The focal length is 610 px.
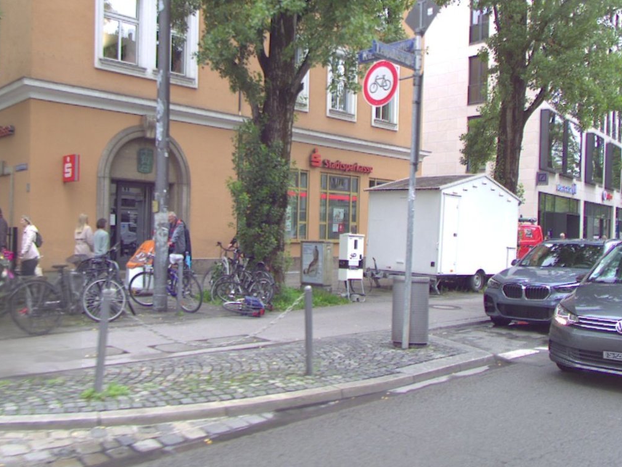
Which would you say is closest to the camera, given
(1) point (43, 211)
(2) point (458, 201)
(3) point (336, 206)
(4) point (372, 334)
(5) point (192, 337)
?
(5) point (192, 337)

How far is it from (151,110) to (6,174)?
4.31 m

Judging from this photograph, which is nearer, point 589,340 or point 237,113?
point 589,340

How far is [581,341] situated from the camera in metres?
6.74

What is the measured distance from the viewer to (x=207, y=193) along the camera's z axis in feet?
61.4

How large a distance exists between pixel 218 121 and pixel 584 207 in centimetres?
3071

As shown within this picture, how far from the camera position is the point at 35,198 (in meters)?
14.8

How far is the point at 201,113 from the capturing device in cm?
1832

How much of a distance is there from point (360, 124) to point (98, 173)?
1146 cm

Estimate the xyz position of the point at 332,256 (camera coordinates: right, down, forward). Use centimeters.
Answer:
(46, 50, 1401)

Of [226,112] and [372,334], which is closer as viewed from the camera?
[372,334]

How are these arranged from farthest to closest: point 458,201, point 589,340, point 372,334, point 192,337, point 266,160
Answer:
point 458,201 → point 266,160 → point 372,334 → point 192,337 → point 589,340

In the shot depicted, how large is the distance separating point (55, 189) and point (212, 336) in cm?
894

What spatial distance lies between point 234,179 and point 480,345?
5512 mm

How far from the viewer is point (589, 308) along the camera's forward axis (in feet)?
22.5

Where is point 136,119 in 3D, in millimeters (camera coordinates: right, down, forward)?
(-4944, -3100, 16837)

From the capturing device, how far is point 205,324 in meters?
9.32

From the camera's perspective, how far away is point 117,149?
16.3 m

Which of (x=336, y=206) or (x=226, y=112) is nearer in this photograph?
(x=226, y=112)

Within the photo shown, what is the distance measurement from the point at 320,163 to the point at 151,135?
7.30 m

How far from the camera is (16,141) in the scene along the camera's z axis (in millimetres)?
15297

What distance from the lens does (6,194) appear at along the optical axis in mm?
15923

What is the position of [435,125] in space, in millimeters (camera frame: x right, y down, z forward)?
(7467, -6334, 38401)
